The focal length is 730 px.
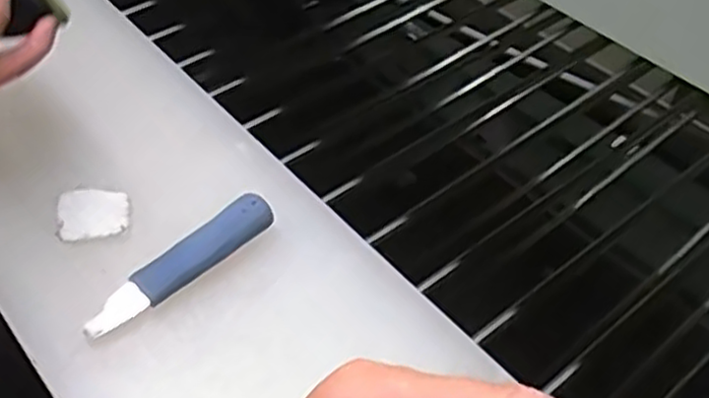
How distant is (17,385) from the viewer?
0.678m

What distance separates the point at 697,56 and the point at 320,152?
348 millimetres

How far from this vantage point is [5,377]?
2.225 feet

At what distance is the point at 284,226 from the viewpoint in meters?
0.567

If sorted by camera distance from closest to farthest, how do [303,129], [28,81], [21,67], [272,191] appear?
[21,67] → [272,191] → [28,81] → [303,129]

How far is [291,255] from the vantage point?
553mm

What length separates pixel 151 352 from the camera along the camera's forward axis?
0.507 m

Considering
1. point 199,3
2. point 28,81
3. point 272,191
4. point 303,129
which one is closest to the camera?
point 272,191

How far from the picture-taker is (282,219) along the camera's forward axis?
0.569 meters

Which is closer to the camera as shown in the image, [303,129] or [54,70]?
[54,70]

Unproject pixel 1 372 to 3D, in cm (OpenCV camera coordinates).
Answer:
(-32.7, 16.1, 68.1)

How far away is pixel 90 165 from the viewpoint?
0.613 m

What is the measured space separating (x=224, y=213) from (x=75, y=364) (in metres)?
0.148

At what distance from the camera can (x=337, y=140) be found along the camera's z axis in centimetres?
73.1

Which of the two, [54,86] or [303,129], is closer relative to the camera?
[54,86]

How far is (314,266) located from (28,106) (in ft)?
1.000

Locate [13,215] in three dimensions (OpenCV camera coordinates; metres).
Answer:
(-0.254, 0.012, 0.546)

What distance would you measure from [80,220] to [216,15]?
14.60 inches

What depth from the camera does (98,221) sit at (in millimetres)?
566

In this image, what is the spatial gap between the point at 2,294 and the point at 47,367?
61mm

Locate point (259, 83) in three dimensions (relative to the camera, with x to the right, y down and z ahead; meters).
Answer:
(-0.101, -0.122, 0.777)

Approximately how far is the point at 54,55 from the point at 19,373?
294 mm

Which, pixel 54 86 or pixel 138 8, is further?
pixel 138 8
